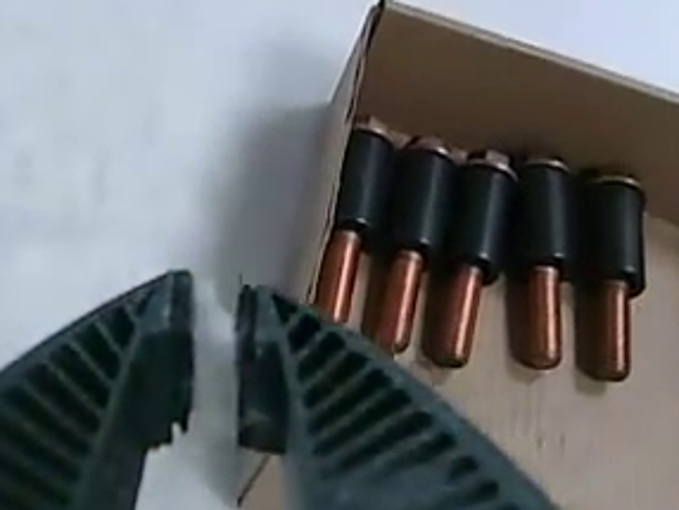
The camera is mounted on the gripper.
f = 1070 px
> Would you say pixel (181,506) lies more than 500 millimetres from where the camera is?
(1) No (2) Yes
1
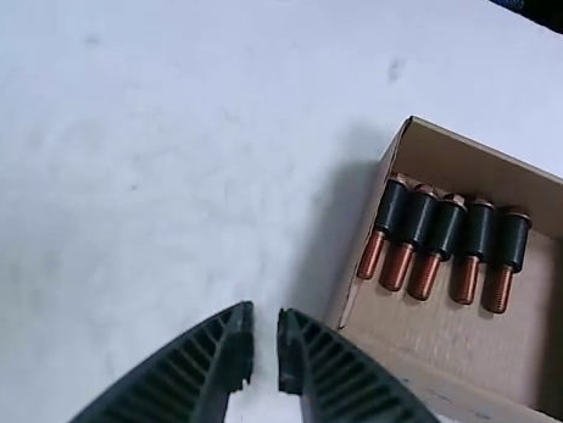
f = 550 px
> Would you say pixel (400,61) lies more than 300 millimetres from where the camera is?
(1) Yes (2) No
1
